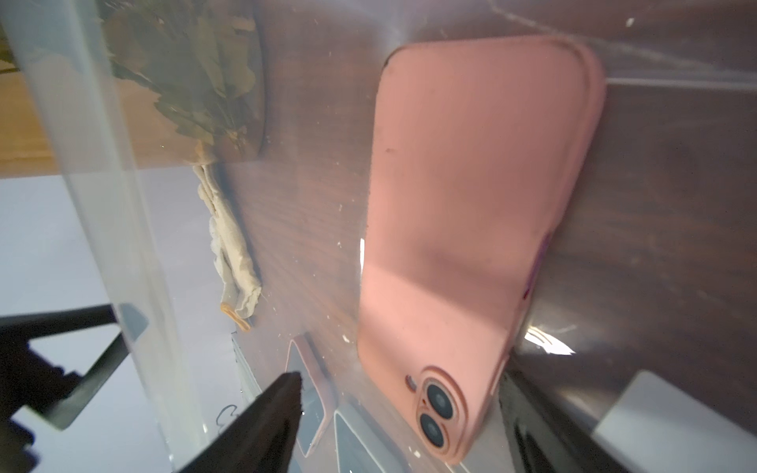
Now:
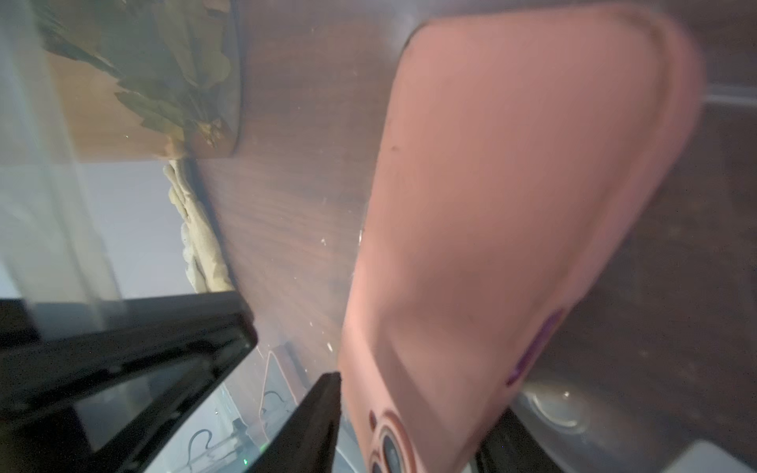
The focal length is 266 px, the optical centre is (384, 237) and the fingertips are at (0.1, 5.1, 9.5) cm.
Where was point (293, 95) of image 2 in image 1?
[308, 110]
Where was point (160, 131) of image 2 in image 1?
[192, 137]
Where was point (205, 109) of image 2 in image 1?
[233, 117]
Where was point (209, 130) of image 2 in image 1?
[236, 136]
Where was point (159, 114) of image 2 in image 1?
[192, 121]
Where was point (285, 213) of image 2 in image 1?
[304, 216]
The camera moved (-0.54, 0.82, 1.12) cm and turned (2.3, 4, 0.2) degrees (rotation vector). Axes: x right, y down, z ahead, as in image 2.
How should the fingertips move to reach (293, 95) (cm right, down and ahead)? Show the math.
Match in image 1: (308, 110)
Lens distortion: small
Without the rotation = (308, 110) rotated by (-2.3, -4, -0.2) degrees = (289, 120)
Shift in y = 120 - 95 = 25 px
Pixels from centre = 120 - 237 = -117 px
Depth = (focal length * move down - pixels from centre * move ahead) / shift = (266 * 0.82 - (-117) * 1.12) / 25 = (218.12 - (-131.04)) / 25 = 349.16 / 25 = 14.0 cm
Right of the camera ~ -4.8 cm
Down from the camera ~ -7.0 cm
From the fingertips = (right, down, depth) - fingertips = (-4.8, -7.0, 14.0) - (0.1, 5.1, 9.5) = (-4.9, -12.1, 4.5) cm
If I closed now, would that point be between the fingertips? no
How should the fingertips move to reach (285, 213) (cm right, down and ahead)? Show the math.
Match in image 1: (304, 216)
Lens distortion: small
Without the rotation = (304, 216) rotated by (-2.3, -4, -0.2) degrees = (283, 227)
Shift in y = 227 - 213 = 14 px
Pixels from centre = 227 - 237 = -10 px
Depth = (focal length * move down - pixels from centre * move ahead) / shift = (266 * 0.82 - (-10) * 1.12) / 14 = (218.12 - (-11.2)) / 14 = 229.32 / 14 = 16.4 cm
Right of the camera = (x - centre x) * depth / focal length = (285 - 384) * 16.4 / 266 = -6.1 cm
Down from the camera = (y - centre y) * depth / focal length = (213 - 237) * 16.4 / 266 = -1.5 cm
From the fingertips = (right, down, depth) - fingertips = (-6.1, -1.5, 16.4) - (0.1, 5.1, 9.5) = (-6.2, -6.6, 6.9) cm
If I closed now, would that point be between the fingertips? no
